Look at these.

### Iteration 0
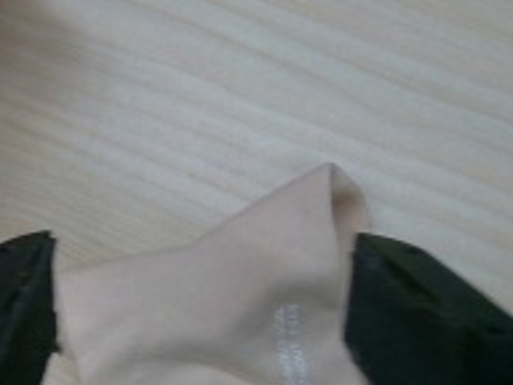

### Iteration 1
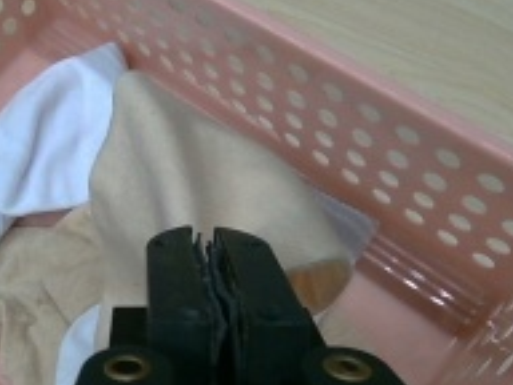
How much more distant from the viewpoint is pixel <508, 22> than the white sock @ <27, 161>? approx. 1.8 inches
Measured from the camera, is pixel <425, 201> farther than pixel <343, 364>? yes
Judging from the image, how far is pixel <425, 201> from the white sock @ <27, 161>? approx. 6.9 inches
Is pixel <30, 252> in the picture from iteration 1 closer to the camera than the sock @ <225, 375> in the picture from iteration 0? no
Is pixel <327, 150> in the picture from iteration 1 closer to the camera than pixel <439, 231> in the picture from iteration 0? no
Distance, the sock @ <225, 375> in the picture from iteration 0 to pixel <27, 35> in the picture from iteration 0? approx. 5.4 inches
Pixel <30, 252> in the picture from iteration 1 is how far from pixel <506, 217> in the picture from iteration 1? approx. 7.7 inches
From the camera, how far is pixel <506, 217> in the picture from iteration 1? approx. 8.3 inches
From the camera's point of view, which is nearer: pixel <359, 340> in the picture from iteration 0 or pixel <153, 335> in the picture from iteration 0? pixel <359, 340> in the picture from iteration 0
